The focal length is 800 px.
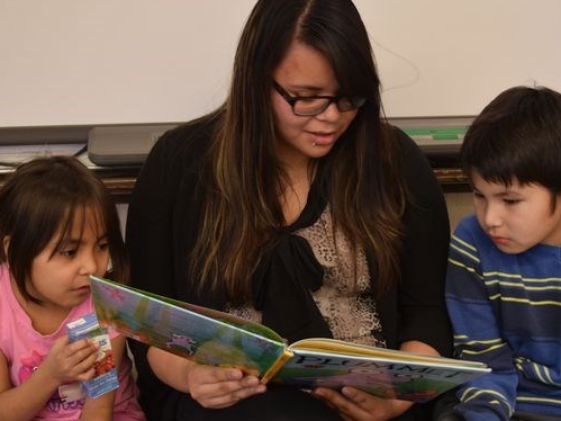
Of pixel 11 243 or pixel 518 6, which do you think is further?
pixel 518 6

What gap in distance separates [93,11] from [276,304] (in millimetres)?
703

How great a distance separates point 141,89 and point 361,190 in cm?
55

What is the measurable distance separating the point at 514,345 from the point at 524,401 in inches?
3.7

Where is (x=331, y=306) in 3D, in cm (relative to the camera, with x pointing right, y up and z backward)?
(9, -17, -138)

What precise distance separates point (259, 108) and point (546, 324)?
0.59 m

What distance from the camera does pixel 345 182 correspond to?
135 centimetres

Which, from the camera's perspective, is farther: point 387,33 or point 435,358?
point 387,33

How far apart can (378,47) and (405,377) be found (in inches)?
31.8

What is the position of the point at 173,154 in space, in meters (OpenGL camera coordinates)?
(-0.18, 0.09, -1.36)

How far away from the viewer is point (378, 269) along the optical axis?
136 centimetres

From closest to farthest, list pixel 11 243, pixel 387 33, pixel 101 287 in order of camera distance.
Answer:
1. pixel 101 287
2. pixel 11 243
3. pixel 387 33

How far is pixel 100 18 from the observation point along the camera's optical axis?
1591mm

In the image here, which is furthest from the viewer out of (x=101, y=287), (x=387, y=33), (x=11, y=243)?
(x=387, y=33)

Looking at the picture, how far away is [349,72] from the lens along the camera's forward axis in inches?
46.9

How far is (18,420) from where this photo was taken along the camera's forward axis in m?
1.30

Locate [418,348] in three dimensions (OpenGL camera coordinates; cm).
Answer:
(24, -24, -139)

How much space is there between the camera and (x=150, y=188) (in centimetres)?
136

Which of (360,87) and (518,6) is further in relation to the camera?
(518,6)

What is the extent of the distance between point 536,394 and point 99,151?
0.92 m

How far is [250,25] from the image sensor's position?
1.25 meters

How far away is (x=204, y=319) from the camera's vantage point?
983 millimetres

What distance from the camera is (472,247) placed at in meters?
1.35
